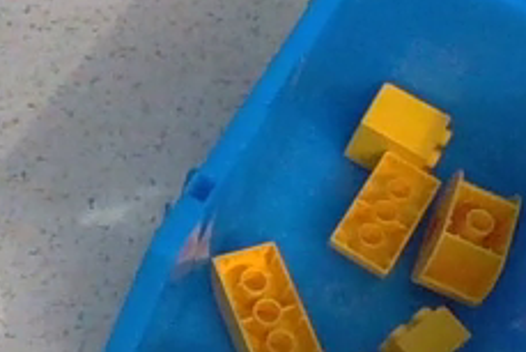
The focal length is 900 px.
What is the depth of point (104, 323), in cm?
42.4
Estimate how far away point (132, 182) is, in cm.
46.1
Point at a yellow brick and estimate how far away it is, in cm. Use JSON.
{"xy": [396, 192], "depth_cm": 45.2}
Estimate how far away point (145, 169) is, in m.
0.465
